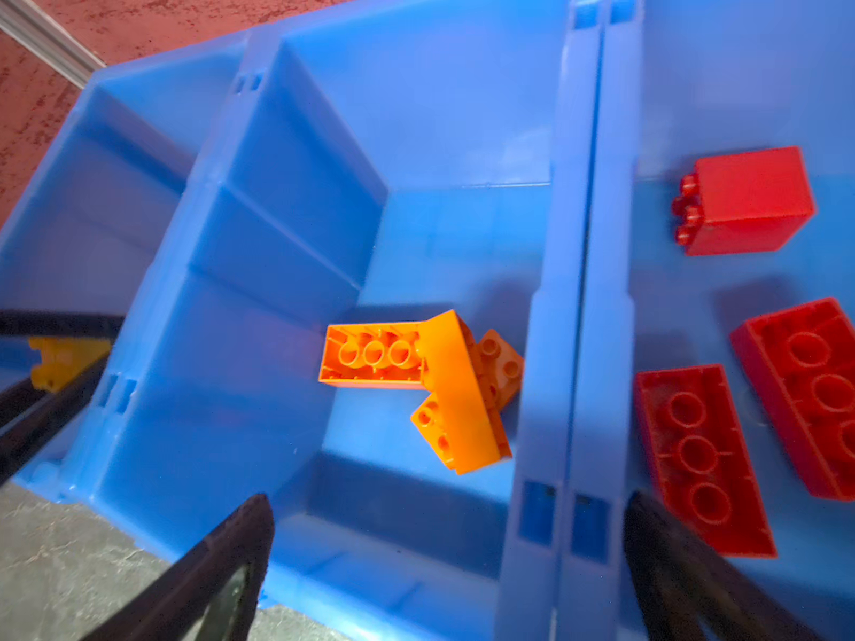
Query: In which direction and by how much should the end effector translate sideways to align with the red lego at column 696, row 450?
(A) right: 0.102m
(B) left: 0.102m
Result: (A) right: 0.102m
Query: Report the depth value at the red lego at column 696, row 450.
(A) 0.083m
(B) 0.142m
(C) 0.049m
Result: (B) 0.142m
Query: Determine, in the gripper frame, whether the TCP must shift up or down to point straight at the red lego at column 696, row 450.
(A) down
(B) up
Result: (A) down
